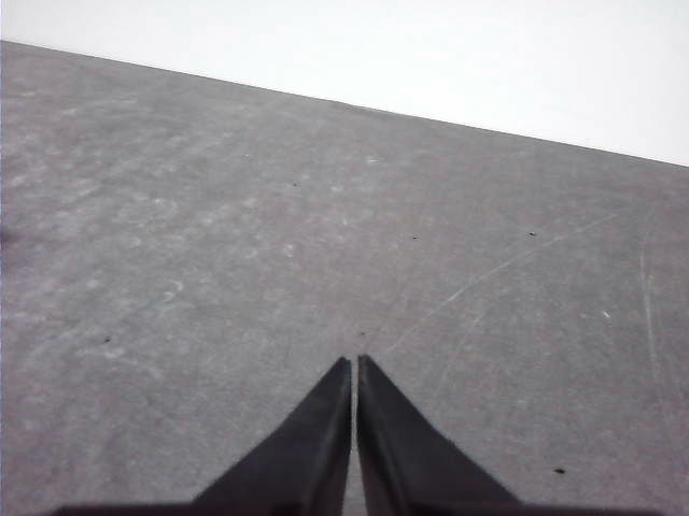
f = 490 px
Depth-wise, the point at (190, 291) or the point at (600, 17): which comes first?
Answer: The point at (190, 291).
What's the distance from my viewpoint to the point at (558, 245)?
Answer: 42.8 cm.
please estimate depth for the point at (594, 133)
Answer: 66.2 cm.
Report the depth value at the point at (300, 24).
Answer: 67.7 cm.
